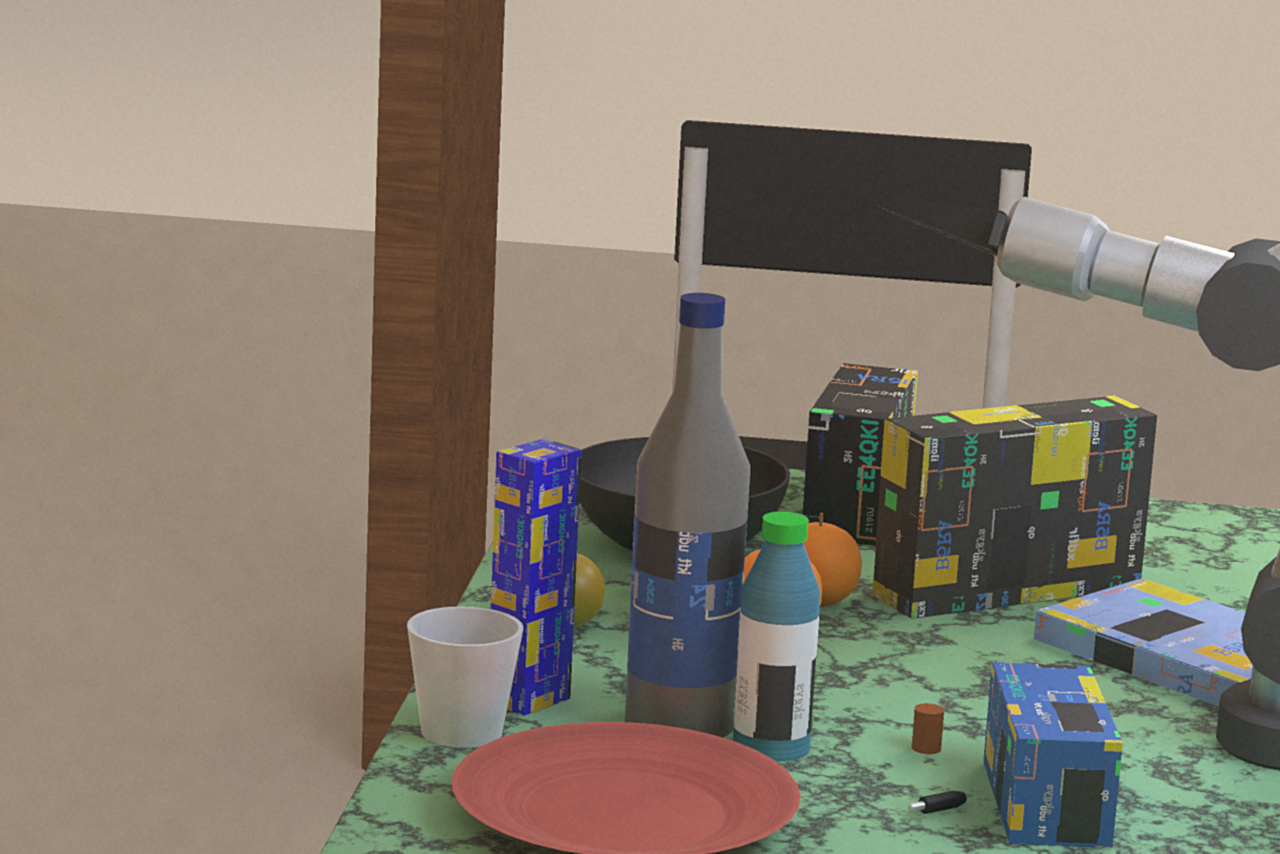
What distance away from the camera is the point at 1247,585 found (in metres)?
2.521

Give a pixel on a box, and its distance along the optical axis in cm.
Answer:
[537, 565], 214.8 cm

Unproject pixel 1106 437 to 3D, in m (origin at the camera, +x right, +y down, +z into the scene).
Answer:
(0.360, 0.008, 2.443)

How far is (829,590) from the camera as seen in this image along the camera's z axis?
2.395 meters

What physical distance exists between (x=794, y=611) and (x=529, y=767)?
203mm

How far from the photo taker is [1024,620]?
7.921ft

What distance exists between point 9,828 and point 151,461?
151.7cm

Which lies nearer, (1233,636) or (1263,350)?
(1263,350)

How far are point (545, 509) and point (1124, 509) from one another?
0.552 m

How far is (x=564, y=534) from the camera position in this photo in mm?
2163

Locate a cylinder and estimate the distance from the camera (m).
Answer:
[927, 728], 2.137 m

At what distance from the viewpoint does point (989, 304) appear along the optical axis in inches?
259.54

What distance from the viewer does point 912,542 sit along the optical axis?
2393 mm

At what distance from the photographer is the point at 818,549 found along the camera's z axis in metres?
2.391

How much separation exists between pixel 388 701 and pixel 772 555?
6.410 feet

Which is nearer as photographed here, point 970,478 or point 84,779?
point 970,478

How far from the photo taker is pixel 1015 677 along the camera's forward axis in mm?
2084

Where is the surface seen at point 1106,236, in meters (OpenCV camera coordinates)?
(0.311, -0.127, 2.106)

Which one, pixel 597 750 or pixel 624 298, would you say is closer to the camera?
pixel 597 750
